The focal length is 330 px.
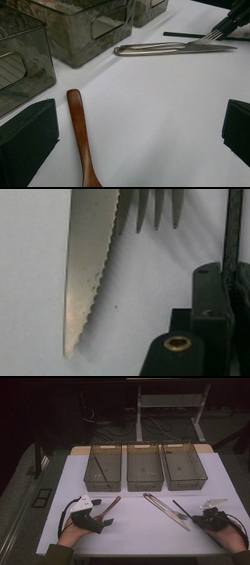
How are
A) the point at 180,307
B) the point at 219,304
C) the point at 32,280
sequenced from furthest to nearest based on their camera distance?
the point at 32,280 > the point at 180,307 > the point at 219,304

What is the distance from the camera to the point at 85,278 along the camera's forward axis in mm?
110

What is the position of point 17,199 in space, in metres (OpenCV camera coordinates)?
(-0.039, -0.031, 0.133)

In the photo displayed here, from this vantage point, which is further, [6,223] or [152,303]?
[6,223]

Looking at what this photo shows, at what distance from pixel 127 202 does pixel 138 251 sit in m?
0.018

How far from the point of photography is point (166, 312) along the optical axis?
10.6 cm

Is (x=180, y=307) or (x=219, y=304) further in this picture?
(x=180, y=307)

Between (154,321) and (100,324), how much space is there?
17 mm

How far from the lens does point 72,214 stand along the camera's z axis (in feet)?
0.389

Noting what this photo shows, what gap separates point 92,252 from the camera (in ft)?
0.367

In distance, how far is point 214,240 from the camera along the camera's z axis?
0.111 metres

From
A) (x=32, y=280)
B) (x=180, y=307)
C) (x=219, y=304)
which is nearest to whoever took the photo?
(x=219, y=304)

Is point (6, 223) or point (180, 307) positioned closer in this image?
point (180, 307)

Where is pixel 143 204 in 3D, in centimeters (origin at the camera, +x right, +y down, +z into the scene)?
(0.7, -2.8, 12.0)

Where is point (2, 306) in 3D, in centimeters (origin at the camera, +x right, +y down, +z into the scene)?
(-4.0, 0.8, 12.1)

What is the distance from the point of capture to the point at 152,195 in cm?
12.1

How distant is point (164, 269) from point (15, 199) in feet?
0.207

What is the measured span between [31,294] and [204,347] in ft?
0.237

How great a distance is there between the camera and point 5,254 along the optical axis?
0.127m

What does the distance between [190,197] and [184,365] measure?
0.074 meters

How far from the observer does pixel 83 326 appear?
0.108 metres

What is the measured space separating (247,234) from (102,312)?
0.055m

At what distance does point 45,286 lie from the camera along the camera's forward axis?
120 mm
